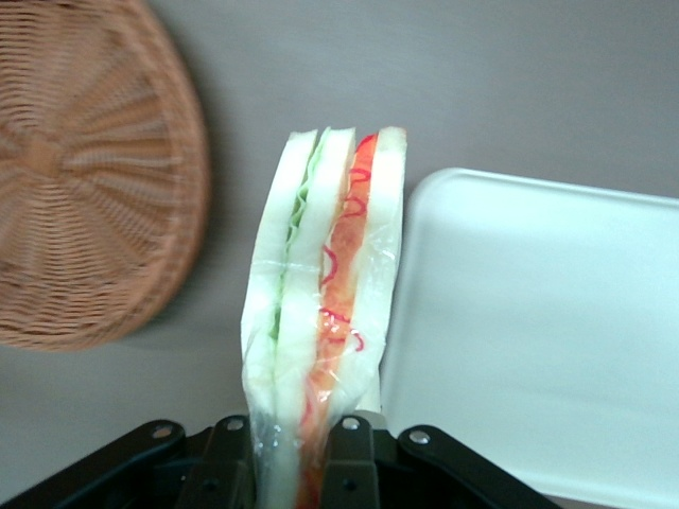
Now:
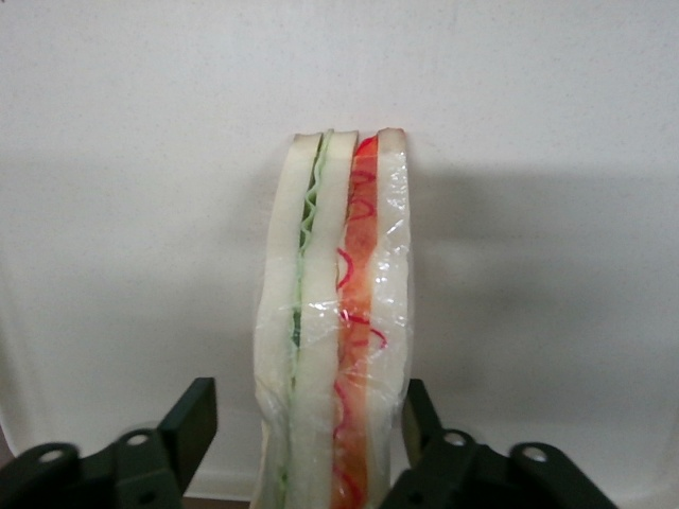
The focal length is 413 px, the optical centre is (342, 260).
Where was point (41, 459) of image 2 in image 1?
on the gripper
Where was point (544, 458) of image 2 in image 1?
on the gripper
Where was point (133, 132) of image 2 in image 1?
[532, 263]
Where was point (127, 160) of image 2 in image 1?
[522, 277]
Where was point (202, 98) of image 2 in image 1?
[579, 252]
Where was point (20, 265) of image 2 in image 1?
[425, 324]
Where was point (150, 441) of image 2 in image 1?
on the gripper
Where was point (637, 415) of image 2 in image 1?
out of view
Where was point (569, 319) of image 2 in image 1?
out of view
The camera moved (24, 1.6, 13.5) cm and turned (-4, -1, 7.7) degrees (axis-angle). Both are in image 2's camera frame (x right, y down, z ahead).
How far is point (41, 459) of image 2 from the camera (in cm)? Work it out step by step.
Same point in image 1: it moves with the camera, so can't triangulate
Depth ≈ 9.9 cm
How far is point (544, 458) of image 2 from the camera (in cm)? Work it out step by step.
Same point in image 1: it moves with the camera, so can't triangulate
Depth ≈ 9.9 cm
